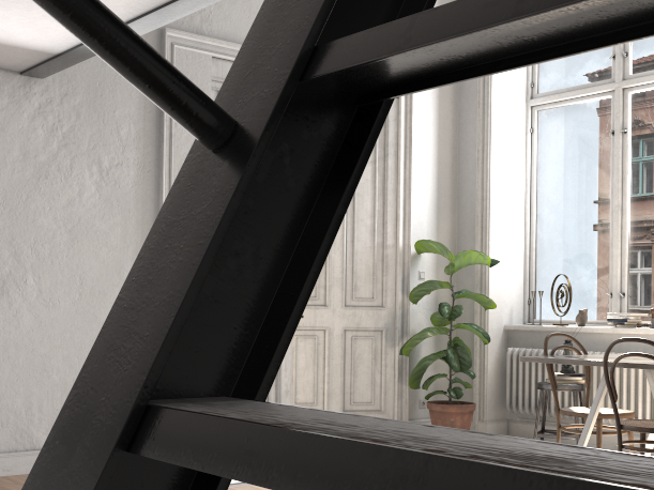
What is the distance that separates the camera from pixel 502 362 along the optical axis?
26.6 ft

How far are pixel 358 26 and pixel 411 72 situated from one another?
0.27 ft

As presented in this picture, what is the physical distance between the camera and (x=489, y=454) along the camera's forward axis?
1.15 feet

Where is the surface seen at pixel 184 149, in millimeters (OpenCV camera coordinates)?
(-984, -660, 6558)

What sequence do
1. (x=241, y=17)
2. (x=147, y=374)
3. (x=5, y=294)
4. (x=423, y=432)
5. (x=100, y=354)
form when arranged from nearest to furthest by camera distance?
(x=423, y=432), (x=147, y=374), (x=100, y=354), (x=5, y=294), (x=241, y=17)

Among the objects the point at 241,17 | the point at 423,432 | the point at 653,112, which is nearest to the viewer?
the point at 423,432

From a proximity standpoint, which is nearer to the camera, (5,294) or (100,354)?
(100,354)

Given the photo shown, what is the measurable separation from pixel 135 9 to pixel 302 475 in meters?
4.46

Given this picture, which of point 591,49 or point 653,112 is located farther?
point 653,112

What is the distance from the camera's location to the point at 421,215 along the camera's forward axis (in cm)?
807

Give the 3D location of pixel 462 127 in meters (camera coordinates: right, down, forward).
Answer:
(1.17, -1.01, 8.37)

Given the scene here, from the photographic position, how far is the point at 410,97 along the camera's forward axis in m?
7.99

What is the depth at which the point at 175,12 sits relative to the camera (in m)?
4.58

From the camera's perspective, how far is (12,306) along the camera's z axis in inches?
224

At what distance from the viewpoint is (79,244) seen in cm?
600

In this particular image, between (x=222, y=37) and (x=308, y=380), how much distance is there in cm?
274

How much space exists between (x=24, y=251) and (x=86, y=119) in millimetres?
961

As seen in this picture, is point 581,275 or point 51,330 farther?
point 581,275

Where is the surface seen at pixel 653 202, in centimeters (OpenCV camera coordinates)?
(252, -32, 752)

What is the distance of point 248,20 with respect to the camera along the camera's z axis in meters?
6.97

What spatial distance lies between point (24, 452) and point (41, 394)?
366 mm

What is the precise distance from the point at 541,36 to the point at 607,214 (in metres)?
7.62

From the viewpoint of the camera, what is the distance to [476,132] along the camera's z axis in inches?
325
